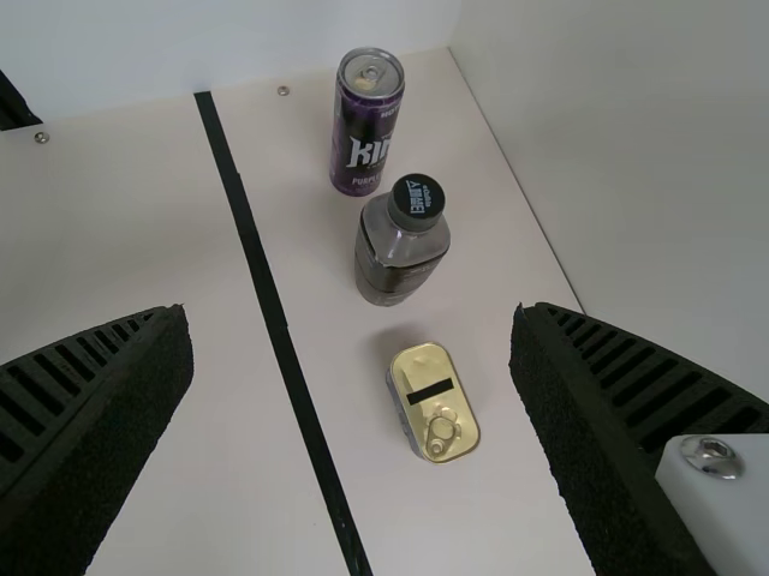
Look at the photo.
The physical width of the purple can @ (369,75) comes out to 5.3 centimeters.
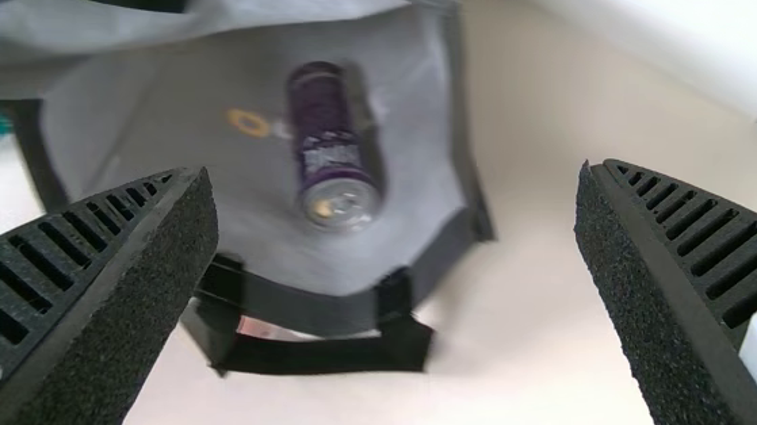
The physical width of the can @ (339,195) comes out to 4.8 centimeters.
